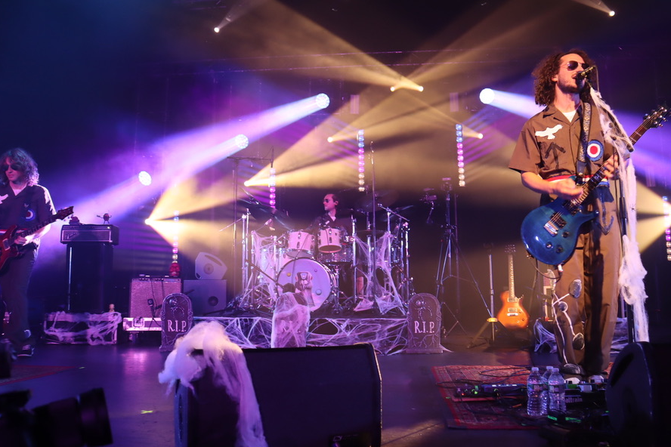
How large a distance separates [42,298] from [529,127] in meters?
9.16

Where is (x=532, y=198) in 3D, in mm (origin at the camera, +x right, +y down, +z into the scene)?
(3853, -496, 9786)

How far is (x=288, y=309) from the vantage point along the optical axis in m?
5.98

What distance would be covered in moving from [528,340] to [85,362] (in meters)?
5.37

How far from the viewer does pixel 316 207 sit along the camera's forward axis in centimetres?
1071

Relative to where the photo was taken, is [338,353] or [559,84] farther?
[559,84]

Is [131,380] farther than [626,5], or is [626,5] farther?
[626,5]

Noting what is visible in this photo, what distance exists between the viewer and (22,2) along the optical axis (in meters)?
7.55

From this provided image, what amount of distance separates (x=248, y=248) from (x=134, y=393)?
524cm

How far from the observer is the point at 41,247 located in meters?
9.76

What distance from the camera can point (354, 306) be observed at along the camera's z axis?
304 inches

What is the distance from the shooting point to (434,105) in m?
10.6

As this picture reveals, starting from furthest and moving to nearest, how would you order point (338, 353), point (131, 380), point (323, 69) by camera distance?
1. point (323, 69)
2. point (131, 380)
3. point (338, 353)

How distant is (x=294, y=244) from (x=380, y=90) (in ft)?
14.9

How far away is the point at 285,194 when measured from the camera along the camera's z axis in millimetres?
10826

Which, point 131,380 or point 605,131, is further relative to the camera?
point 131,380

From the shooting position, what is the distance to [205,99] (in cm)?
1113

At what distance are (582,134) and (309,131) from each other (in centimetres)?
830

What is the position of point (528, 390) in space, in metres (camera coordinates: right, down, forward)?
(1.13, 0.98, 2.92)

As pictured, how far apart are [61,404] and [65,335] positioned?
6.09 meters

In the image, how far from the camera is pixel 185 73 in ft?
35.3

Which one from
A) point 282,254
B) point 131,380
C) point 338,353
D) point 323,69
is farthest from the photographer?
point 323,69

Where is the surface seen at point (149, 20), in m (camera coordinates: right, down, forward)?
(-3.23, -3.51, 8.77)
